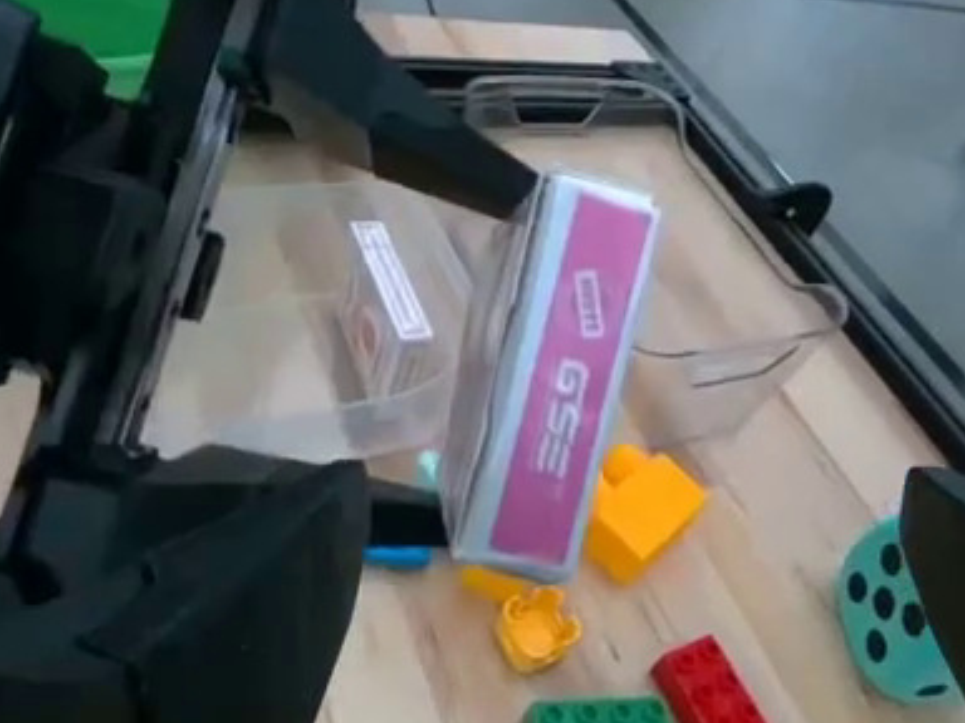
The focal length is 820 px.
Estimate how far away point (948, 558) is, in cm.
9.6
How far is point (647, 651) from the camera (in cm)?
41.8
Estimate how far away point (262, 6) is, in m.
0.160
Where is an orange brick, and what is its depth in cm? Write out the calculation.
Position in the image: (649, 495)
Edges: (589, 557), (671, 462)
Size in pixels = sqrt((671 - 589)^2 + (557 - 462)^2) = 125 px
True size: about 7.1 cm
Depth = focal length * true size / size in pixels = 820 * 7.1 / 125 = 46.6 cm
